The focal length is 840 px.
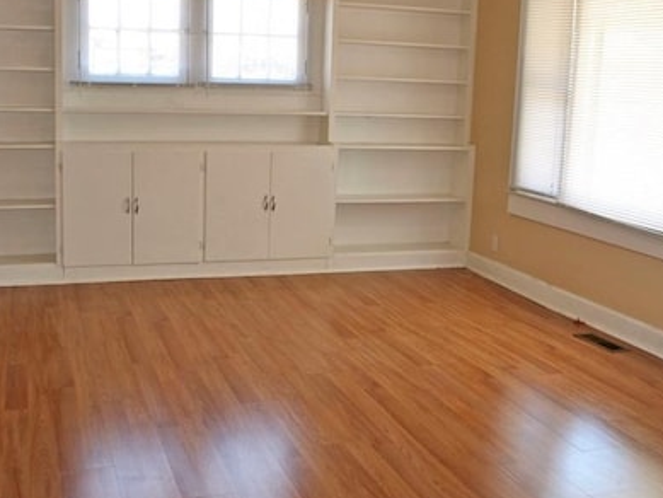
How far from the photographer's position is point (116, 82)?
5776 millimetres

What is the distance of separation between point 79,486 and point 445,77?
4.66 metres

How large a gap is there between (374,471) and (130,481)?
88 centimetres

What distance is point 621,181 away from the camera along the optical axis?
4.86 m

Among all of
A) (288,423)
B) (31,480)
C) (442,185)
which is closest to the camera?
(31,480)

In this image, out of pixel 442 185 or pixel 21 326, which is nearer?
pixel 21 326

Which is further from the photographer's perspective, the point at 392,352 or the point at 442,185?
the point at 442,185

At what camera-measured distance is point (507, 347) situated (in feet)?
15.5

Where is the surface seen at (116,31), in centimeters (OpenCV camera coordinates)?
(-150, -151, 573)

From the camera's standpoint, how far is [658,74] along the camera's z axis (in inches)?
179

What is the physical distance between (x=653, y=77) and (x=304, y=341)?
2.38 meters

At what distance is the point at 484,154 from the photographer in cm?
638

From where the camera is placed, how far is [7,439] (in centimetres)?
325

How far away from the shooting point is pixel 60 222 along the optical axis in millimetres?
5553

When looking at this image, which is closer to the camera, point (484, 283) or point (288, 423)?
point (288, 423)

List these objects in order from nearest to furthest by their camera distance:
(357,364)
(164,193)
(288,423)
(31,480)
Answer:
(31,480) < (288,423) < (357,364) < (164,193)

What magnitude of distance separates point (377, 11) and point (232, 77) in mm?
1244

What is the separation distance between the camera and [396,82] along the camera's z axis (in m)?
6.51

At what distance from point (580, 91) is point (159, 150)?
9.07ft

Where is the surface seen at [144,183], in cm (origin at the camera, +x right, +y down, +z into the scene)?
(-128, -45, 566)

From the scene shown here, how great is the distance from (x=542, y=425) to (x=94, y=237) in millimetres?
3289

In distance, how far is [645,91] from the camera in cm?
466

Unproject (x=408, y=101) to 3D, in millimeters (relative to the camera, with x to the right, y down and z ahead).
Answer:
(603, -1163, 6605)
